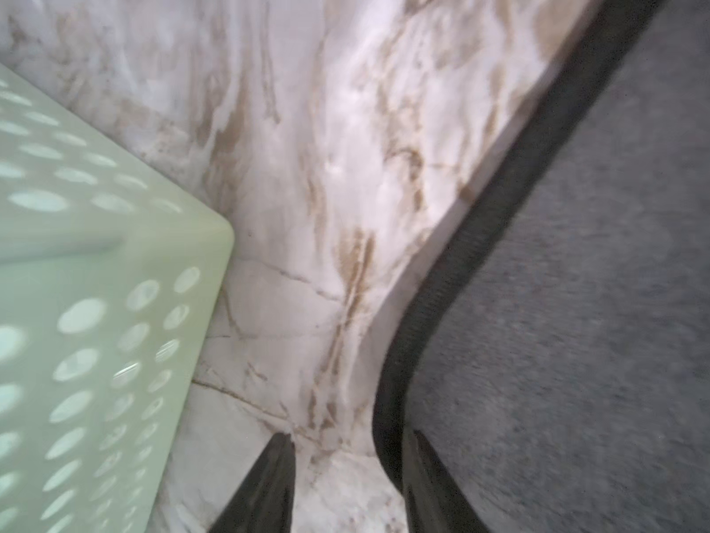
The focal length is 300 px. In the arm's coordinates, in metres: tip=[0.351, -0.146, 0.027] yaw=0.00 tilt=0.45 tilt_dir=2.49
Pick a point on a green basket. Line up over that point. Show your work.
Green basket: pixel (67, 276)
Going straight down, the gripper lands at: (365, 412)
Gap right in the picture ≈ -0.045 m
Gap up in the picture ≈ 0.057 m
Picture right, in the arm's axes = (cos(yaw), sin(yaw)) = (cos(0.00), sin(0.00)) = (1.000, 0.000)
Picture up, in the arm's axes = (-sin(yaw), cos(yaw)) = (0.000, 1.000)
Move = gap right × picture right + gap up × picture up = -0.045 × (1.000, 0.000) + 0.057 × (0.000, 1.000) = (-0.045, 0.057) m
New position = tip + move = (0.351, -0.146) + (-0.045, 0.057) = (0.306, -0.089) m
Distance to move = √((-0.045)² + 0.057²) = 0.073 m
Lined up already (within 0.02 m)? 0.073 ≥ 0.02, so no
